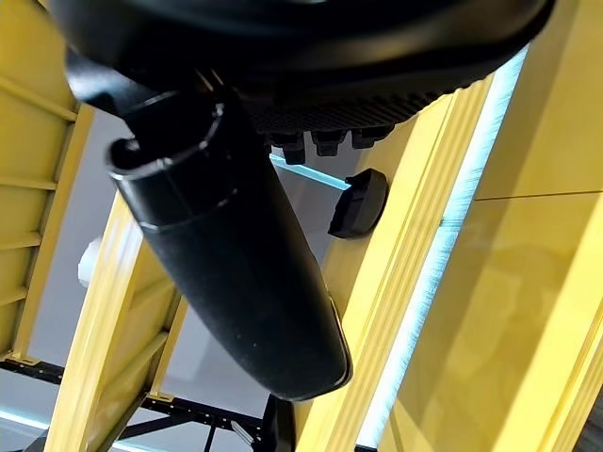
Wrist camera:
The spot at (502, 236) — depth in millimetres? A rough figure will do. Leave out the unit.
717
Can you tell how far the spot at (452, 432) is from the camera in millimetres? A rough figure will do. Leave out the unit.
664
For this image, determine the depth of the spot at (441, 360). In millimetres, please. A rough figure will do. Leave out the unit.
775
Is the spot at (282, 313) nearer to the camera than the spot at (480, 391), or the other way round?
spot at (282, 313)
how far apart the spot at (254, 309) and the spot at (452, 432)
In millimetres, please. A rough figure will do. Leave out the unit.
835
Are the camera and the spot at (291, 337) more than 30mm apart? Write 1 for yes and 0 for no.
1
